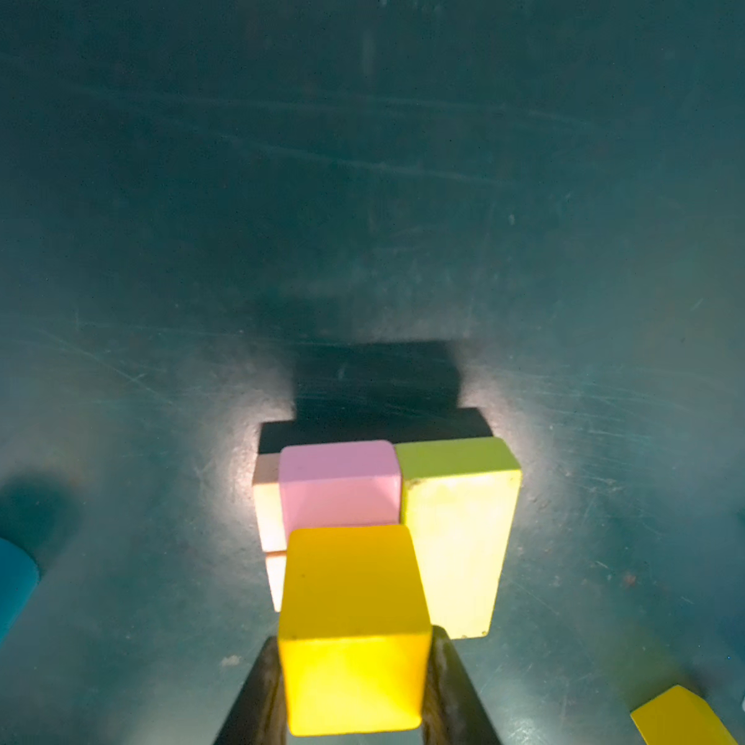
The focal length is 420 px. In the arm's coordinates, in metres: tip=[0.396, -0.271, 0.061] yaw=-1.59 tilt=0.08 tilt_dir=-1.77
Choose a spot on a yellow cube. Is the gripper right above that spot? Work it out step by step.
Yellow cube: at (354, 624)
Spot straight below the gripper: (344, 657)
Gap right in the picture ≈ 0.002 m
Gap up in the picture ≈ 0.016 m
Picture right, in the arm's axes = (cos(yaw), sin(yaw)) = (cos(-1.59), sin(-1.59)) = (-0.019, -1.000)
Picture up, in the arm's axes = (-sin(yaw), cos(yaw)) = (1.000, -0.019)
Move = gap right · picture right + gap up · picture up = 0.002 · (-0.019, -1.000) + 0.016 · (1.000, -0.019) = (0.016, -0.002) m
Goal = tip + move = (0.396, -0.271) + (0.016, -0.002) = (0.412, -0.273) m
Distance to move = √(0.016² + (-0.002)²) = 0.016 m
Lined up (within 0.02 m)? 0.016 < 0.02, so yes
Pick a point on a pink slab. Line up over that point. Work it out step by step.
Pink slab: at (338, 479)
Spot straight below the gripper: (344, 657)
Gap right in the picture ≈ 0.000 m
Gap up in the picture ≈ 0.029 m
Picture right, in the arm's axes = (cos(yaw), sin(yaw)) = (cos(-1.59), sin(-1.59)) = (-0.019, -1.000)
Picture up, in the arm's axes = (-sin(yaw), cos(yaw)) = (1.000, -0.019)
Move = gap right · picture right + gap up · picture up = 0.000 · (-0.019, -1.000) + 0.029 · (1.000, -0.019) = (0.029, -0.001) m
Goal = tip + move = (0.396, -0.271) + (0.029, -0.001) = (0.425, -0.272) m
Distance to move = √(0.029² + (-0.001)²) = 0.029 m
Lined up to begin with (within 0.02 m)? 0.029 ≥ 0.02, so no
